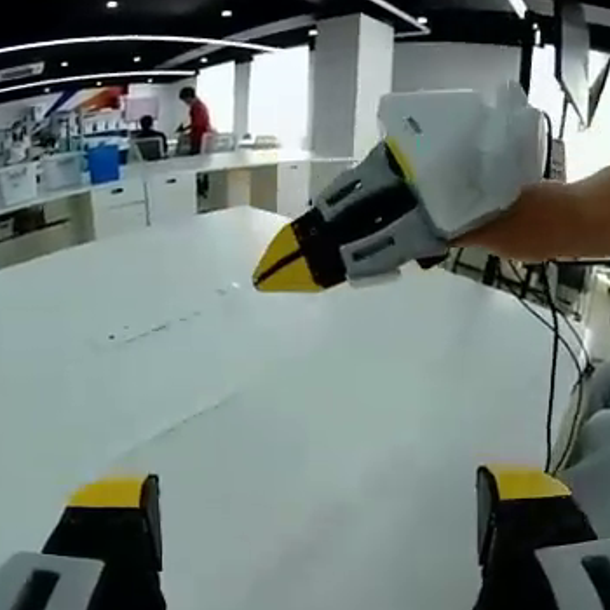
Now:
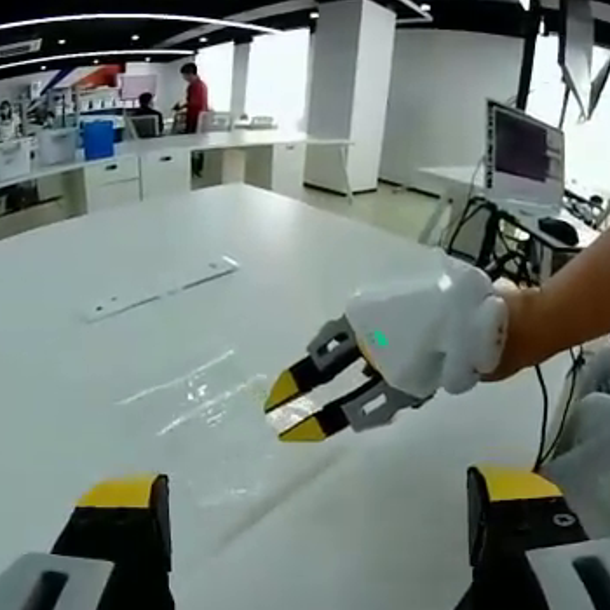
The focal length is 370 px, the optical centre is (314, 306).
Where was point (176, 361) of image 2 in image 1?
[190, 388]
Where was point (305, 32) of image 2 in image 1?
[305, 49]
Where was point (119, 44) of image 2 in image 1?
[121, 66]
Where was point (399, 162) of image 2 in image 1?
hidden
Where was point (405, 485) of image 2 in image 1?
[414, 503]
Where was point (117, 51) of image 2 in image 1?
[119, 73]
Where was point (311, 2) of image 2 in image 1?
[309, 19]
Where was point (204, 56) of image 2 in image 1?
[205, 77]
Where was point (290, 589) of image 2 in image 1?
[305, 605]
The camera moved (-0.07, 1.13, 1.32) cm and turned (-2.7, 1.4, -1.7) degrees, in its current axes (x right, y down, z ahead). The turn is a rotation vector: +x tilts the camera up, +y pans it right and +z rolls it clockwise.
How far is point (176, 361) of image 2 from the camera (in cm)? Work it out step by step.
Match in image 1: (190, 388)
Lens distortion: too large to triangulate
Depth ≈ 43.8 cm
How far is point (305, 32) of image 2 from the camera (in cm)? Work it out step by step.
Match in image 1: (305, 49)
Lens distortion: too large to triangulate
Depth ≈ 436.8 cm
